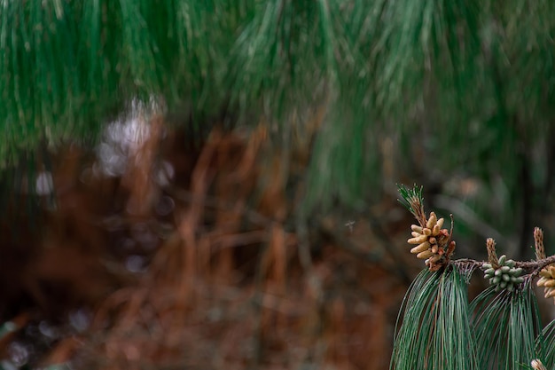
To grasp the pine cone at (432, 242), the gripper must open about five centimetres.
